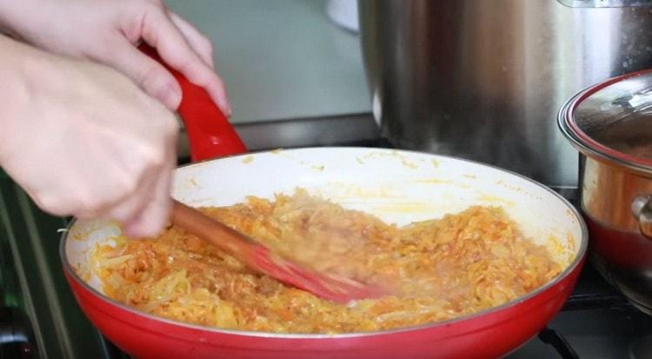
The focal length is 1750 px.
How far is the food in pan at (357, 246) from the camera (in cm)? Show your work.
Edges: (91, 260), (560, 263)
Actual span ≈ 27.2 cm
Span in pixels = √((560 − 91)² + (263 − 260)²) = 469 px
Depth = focal length × actual span / span in pixels = 1750 × 27.2 / 469 = 101.5 cm
